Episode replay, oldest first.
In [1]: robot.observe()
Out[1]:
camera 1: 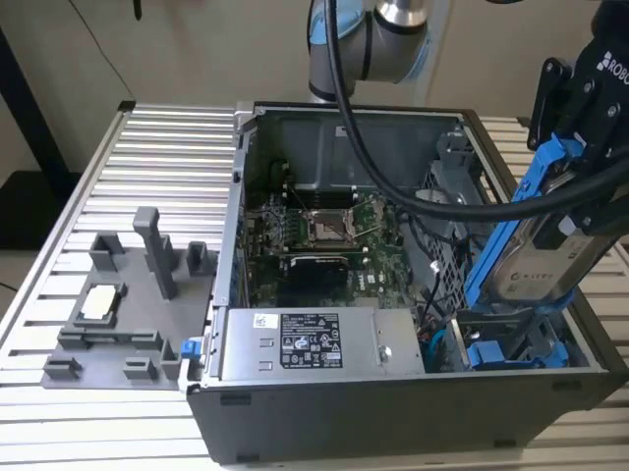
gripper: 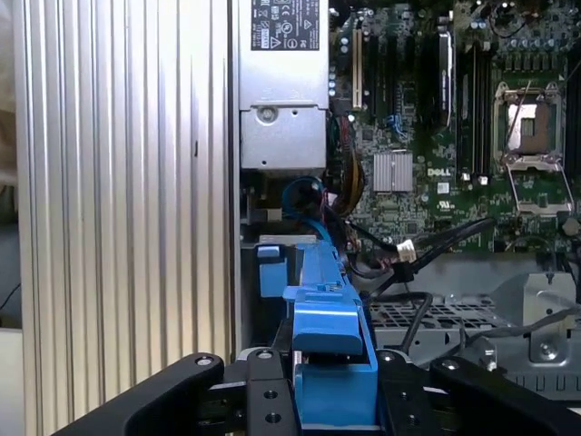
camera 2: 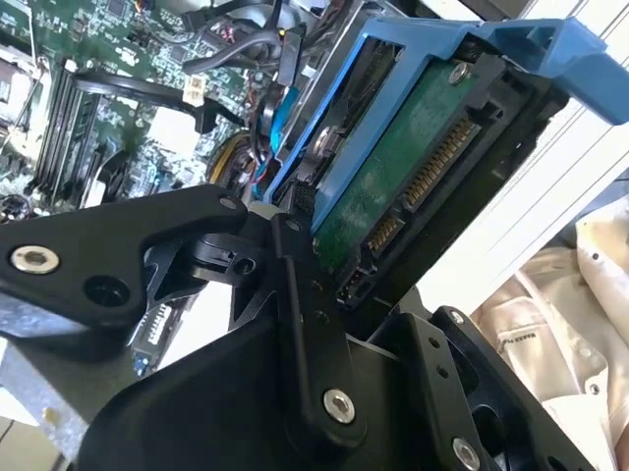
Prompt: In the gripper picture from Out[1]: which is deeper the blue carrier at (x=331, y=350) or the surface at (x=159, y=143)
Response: The surface at (x=159, y=143) is the farther one.

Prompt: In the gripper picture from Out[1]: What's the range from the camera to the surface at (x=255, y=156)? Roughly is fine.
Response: Roughly 26 cm from the viewpoint.

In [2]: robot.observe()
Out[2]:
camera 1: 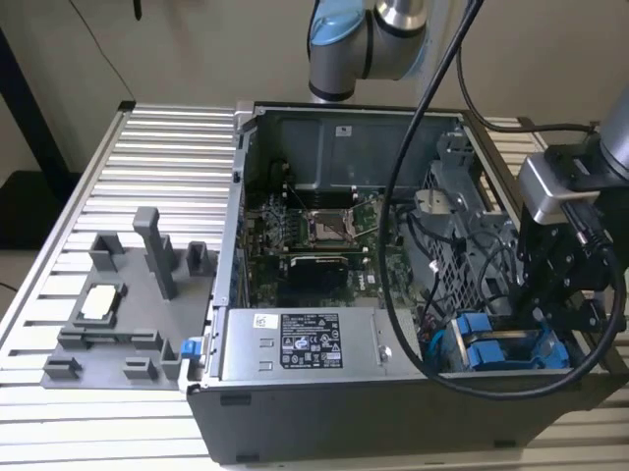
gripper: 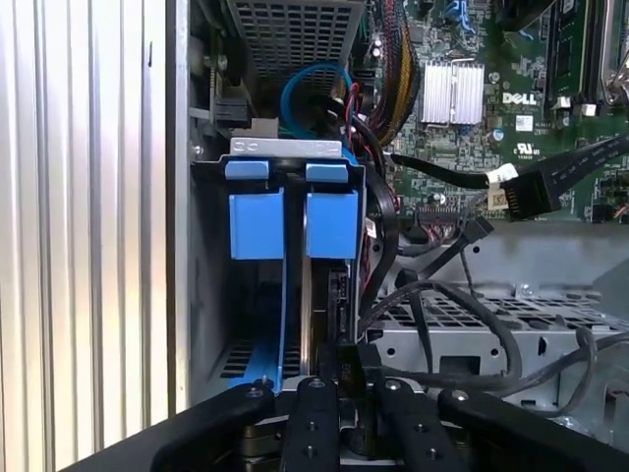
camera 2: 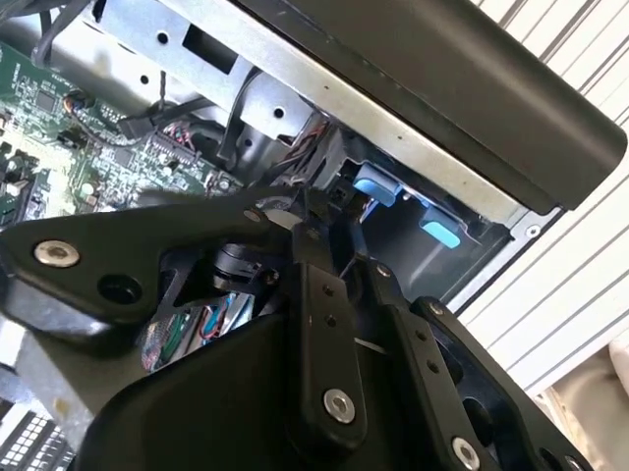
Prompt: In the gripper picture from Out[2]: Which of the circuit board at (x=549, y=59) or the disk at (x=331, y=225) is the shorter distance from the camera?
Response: The disk is nearer the lens.

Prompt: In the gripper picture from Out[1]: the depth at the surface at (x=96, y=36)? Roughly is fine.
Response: About 42 cm.

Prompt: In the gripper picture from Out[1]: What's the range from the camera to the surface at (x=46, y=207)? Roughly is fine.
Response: It's roughly 43 cm from the lens.

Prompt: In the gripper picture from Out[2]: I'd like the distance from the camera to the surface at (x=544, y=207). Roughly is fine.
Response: Somewhere near 12 cm.

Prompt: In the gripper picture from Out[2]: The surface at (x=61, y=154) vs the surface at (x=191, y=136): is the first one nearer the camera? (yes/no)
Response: No.

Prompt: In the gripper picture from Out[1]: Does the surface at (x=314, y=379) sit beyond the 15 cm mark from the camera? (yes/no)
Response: No.

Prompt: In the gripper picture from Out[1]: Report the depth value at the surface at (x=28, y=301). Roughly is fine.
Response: Close to 44 cm.

